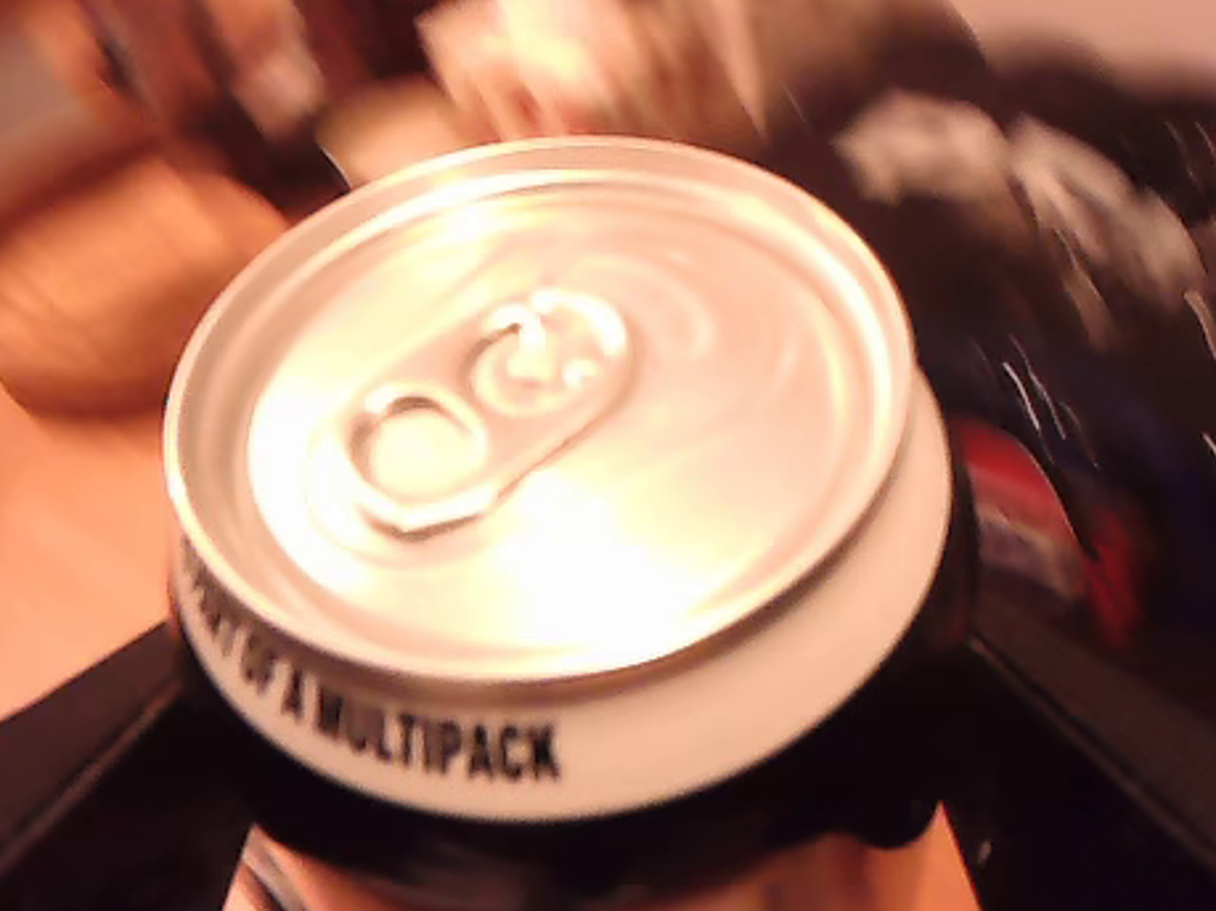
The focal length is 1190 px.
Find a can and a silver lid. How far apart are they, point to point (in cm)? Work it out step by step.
Can: at (570, 586), depth ≈ 6.9 cm
Silver lid: at (552, 401), depth ≈ 7.9 cm
Gap across the image ≈ 1.0 cm
Depth gap = 7.9 − 6.9 = 1.0 cm
Total distance = √(gap across the image² + depth gap²) = √(1.0² + 1.0²) = 1.4 cm
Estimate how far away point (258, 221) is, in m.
0.728
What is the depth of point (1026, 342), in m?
0.423
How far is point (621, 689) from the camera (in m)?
0.067
